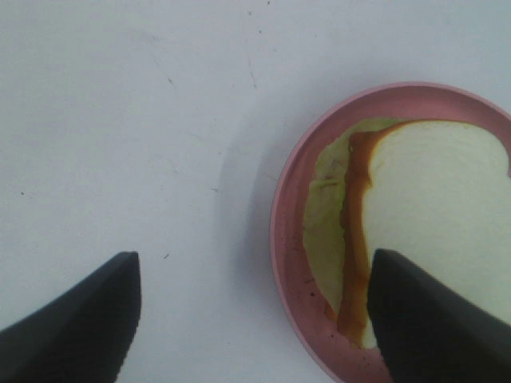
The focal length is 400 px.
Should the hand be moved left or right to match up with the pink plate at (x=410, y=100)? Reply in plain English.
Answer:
The lateral correction needed for the pink plate at (x=410, y=100) is to the right.
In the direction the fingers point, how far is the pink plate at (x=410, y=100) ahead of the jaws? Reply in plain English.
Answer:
Projected onto the approach axis, the distance from the fingertips to the pink plate at (x=410, y=100) comes to 6.7in.
